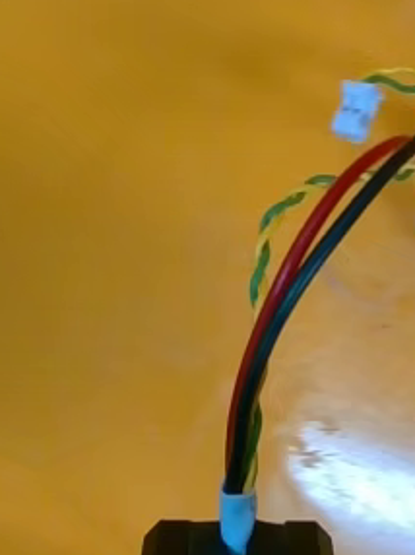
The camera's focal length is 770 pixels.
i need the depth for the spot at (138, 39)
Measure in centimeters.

13.4 cm

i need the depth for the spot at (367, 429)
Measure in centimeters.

17.2 cm

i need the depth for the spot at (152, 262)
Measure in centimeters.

15.6 cm

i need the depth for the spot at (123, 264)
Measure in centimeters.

15.7 cm

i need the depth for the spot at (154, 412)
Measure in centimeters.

17.5 cm

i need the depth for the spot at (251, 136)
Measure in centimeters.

14.1 cm

